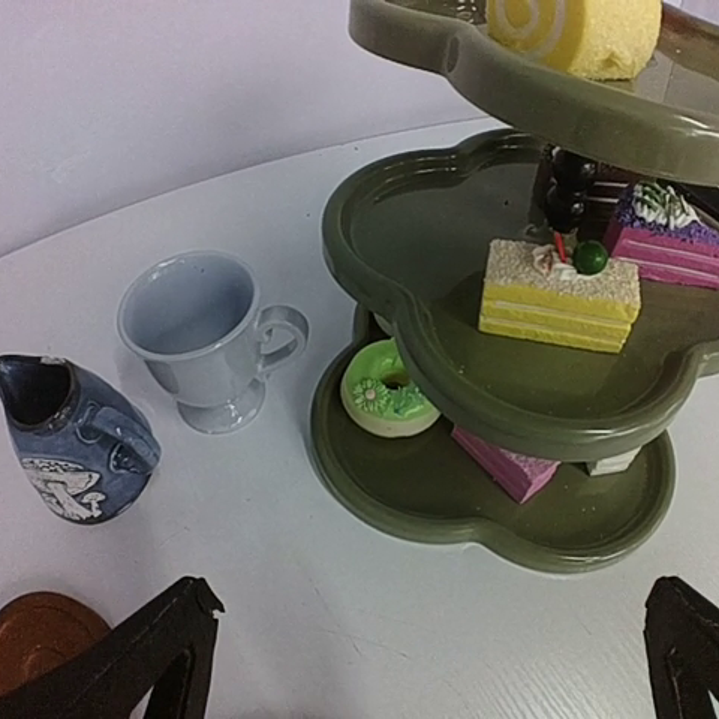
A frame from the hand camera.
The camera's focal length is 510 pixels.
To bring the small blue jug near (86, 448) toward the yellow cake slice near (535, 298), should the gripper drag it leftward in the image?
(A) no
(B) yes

(A) no

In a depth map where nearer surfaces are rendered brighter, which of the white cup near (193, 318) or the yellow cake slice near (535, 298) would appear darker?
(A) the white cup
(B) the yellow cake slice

(A) the white cup

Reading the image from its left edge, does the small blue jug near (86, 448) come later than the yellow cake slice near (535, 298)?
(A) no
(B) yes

(A) no

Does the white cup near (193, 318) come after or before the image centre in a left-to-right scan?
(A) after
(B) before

(B) before

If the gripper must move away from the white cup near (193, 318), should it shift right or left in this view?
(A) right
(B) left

(A) right

